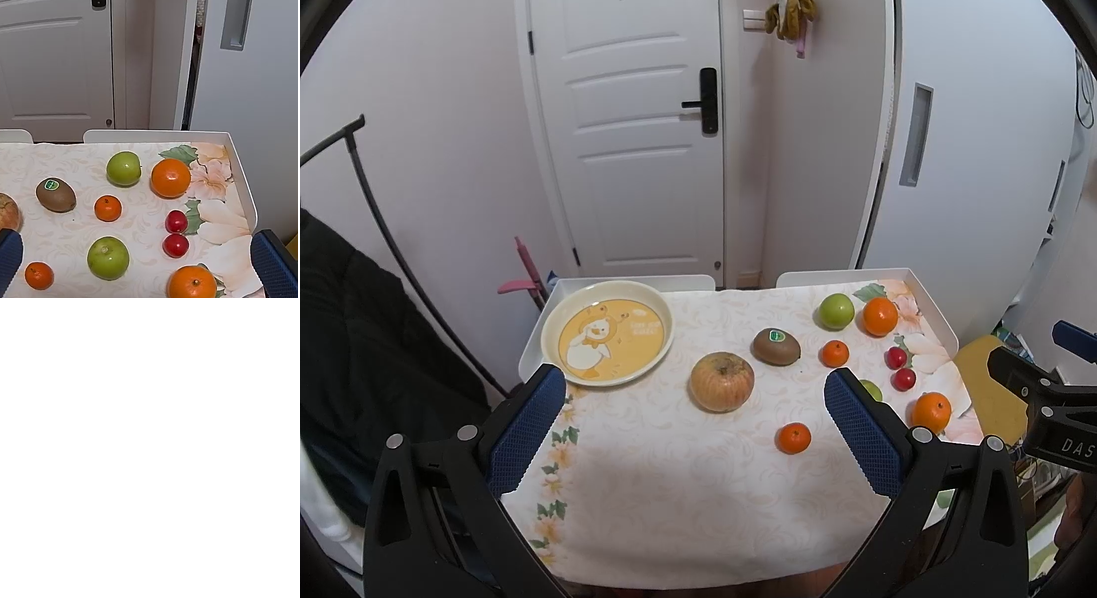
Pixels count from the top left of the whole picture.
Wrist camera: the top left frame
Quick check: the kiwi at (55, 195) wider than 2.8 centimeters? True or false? True.
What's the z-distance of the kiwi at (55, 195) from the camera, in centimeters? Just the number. 37.8
